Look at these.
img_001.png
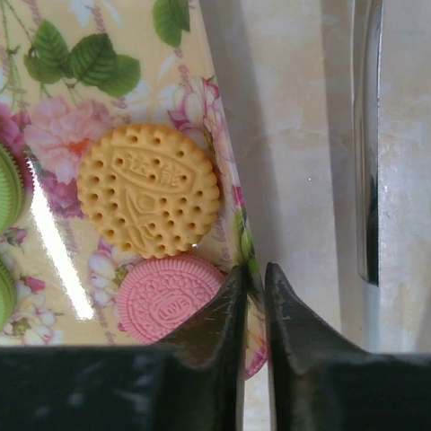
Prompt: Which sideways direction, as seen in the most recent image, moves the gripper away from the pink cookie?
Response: right

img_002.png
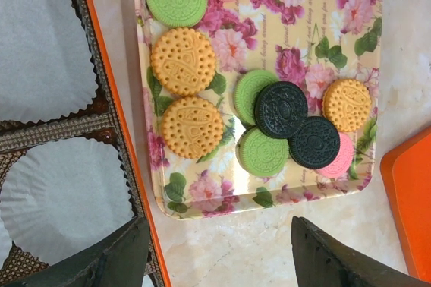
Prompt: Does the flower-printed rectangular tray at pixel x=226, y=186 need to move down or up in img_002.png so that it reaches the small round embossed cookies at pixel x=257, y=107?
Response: up

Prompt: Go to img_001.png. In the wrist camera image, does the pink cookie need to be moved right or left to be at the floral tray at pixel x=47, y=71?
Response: left

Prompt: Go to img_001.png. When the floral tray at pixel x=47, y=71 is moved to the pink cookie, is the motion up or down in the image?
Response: down

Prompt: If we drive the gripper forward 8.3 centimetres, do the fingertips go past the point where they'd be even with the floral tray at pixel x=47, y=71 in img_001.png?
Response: yes

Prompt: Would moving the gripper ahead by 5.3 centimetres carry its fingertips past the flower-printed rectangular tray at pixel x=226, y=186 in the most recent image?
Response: no

